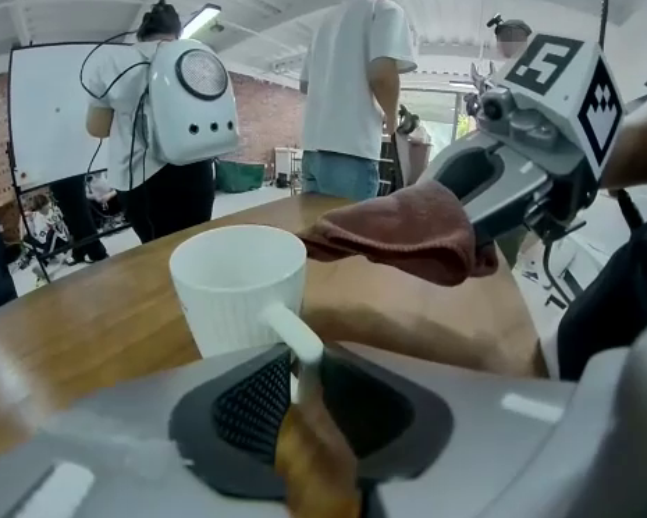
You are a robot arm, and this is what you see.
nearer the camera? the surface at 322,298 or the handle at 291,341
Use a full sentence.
Weighing the surface at 322,298 against the handle at 291,341 for camera distance, the nearer is the handle at 291,341.
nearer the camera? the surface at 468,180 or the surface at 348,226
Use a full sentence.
Weighing the surface at 468,180 against the surface at 348,226 for camera distance, the nearer is the surface at 348,226.
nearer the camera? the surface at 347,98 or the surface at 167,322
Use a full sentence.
Weighing the surface at 347,98 against the surface at 167,322 for camera distance, the nearer is the surface at 167,322.
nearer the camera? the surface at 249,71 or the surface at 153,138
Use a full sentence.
Weighing the surface at 249,71 against the surface at 153,138 for camera distance, the nearer is the surface at 153,138.
